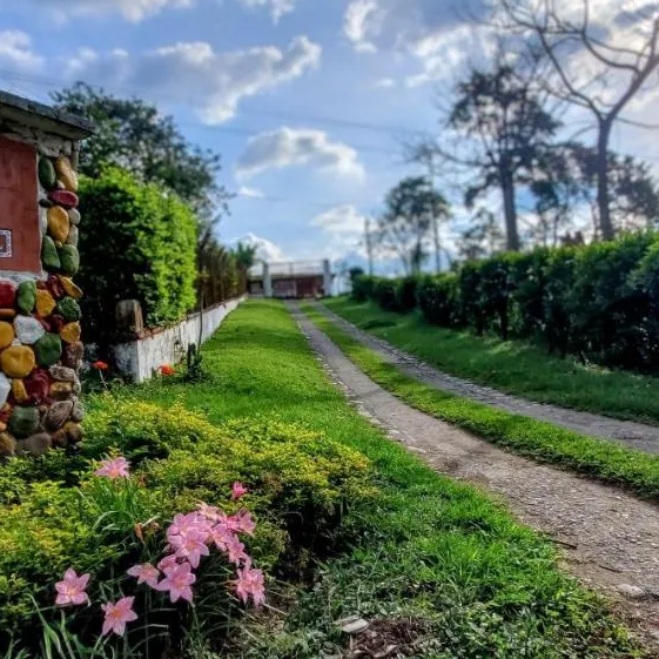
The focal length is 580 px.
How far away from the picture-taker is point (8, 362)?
3.48 metres

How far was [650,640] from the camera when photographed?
7.09 ft

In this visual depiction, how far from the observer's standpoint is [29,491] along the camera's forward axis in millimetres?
2976

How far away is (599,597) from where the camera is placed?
2.42 meters

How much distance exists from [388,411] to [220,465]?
3.99m

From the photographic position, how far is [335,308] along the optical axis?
29.8 meters

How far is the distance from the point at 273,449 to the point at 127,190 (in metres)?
4.76

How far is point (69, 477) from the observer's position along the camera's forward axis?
3.28m

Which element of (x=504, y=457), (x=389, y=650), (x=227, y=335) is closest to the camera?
(x=389, y=650)

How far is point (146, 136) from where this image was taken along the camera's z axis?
1085 inches

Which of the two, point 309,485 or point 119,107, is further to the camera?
point 119,107

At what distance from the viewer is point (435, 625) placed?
6.99ft

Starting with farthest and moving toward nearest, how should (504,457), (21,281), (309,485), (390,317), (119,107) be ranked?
(119,107) → (390,317) → (504,457) → (21,281) → (309,485)

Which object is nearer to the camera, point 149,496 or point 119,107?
point 149,496

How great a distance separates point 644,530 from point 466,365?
672cm

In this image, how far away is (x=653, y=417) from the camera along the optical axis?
5899 millimetres

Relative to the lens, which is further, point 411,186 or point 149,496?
point 411,186

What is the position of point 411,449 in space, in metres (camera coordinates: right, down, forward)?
(0.71, 1.03, 4.98)

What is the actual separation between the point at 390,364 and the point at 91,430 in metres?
7.62

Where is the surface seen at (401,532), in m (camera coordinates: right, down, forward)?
(0.37, 1.04, 2.95)

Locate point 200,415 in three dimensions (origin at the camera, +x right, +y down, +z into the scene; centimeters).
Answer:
(-97, 64, 434)

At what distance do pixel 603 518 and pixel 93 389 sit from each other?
488 cm

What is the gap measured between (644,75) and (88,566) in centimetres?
2150
